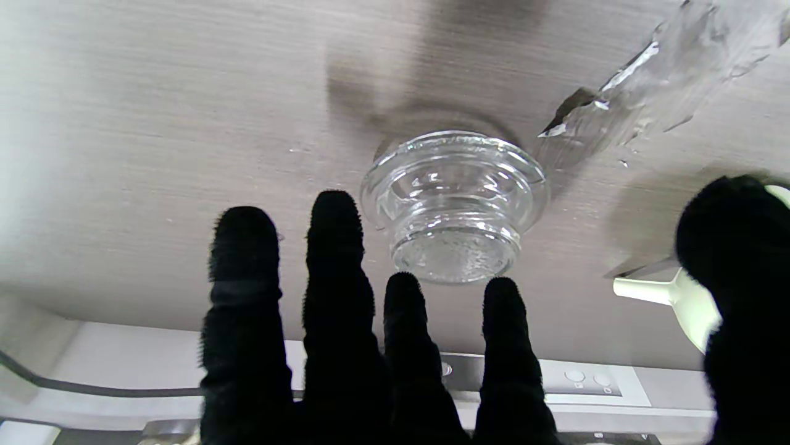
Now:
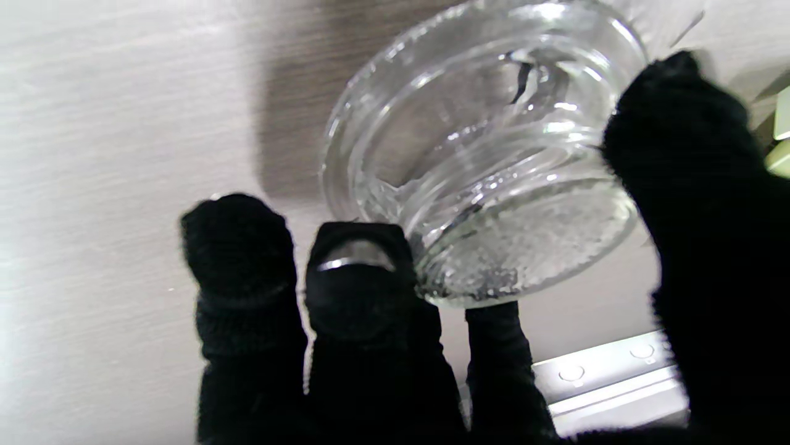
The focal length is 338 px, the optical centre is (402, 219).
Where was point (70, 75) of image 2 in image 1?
[283, 17]
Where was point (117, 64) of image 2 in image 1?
[315, 21]
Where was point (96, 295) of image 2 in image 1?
[194, 163]
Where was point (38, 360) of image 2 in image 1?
[114, 199]
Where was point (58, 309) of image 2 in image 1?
[160, 164]
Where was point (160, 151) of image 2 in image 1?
[305, 81]
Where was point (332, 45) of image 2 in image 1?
[447, 56]
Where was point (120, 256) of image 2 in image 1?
[230, 141]
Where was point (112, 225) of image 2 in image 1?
[241, 118]
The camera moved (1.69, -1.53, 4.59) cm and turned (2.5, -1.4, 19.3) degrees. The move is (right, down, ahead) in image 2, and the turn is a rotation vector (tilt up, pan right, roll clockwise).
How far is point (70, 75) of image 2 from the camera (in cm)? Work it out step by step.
Same point in image 1: (283, 17)
Lens distortion: too large to triangulate
Depth by eye ≈ 7.6 cm
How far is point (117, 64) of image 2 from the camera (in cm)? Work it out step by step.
Same point in image 1: (315, 21)
Lens distortion: small
With the camera's turn undone = (315, 21) rotated by (-2.5, 1.4, -19.3) degrees = (269, 78)
Disparity in x = 269 − 117 = 152 px
Pixels from centre = 269 − 402 = -133 px
Depth = (focal length × move right − pixels from centre × move ahead) ÷ disparity = (338 × 1.69 − (-133) × 4.59) ÷ 152 = (571.22 − (-610.47)) ÷ 152 = 1181.69 ÷ 152 = 7.8 cm
